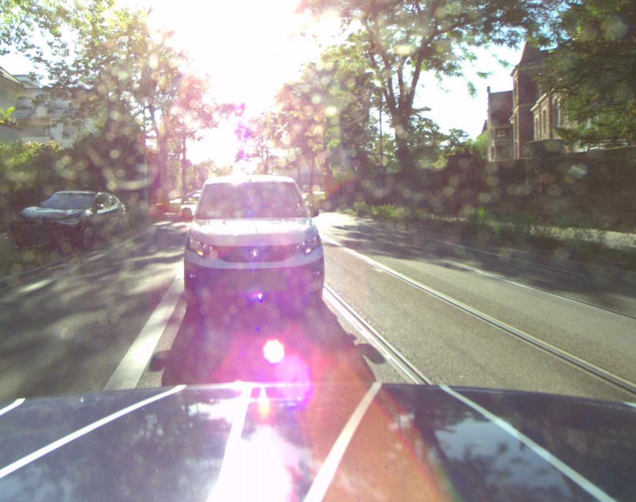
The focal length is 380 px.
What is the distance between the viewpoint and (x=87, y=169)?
2333 cm

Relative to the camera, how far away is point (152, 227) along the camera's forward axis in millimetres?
16153

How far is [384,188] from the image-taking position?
26.4 meters

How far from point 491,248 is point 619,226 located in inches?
146

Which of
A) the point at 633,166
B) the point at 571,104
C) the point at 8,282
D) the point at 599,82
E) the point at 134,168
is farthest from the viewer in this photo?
the point at 134,168

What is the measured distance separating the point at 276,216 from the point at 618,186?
10255mm

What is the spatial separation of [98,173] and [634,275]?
2736 cm

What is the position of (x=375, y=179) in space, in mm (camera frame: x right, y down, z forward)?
(3817, -5270, 28150)

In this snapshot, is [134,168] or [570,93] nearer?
[570,93]

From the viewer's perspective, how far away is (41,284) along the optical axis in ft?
21.5

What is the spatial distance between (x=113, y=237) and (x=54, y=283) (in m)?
5.50

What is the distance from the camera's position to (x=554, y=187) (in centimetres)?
1365

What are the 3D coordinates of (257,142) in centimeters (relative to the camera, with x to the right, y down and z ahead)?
(-1264, -2192, 7344)

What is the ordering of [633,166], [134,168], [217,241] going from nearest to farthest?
[217,241], [633,166], [134,168]

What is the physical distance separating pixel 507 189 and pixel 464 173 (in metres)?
2.79

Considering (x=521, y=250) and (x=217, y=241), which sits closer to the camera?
(x=217, y=241)

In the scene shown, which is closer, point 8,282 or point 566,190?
point 8,282

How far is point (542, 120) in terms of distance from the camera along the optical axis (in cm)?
5007

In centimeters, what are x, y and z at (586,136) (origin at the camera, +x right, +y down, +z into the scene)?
(1111, -506, 1806)

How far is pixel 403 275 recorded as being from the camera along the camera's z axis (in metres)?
7.74

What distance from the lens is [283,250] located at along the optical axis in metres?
4.44

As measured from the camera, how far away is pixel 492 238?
1167 centimetres

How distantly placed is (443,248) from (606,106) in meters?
13.0
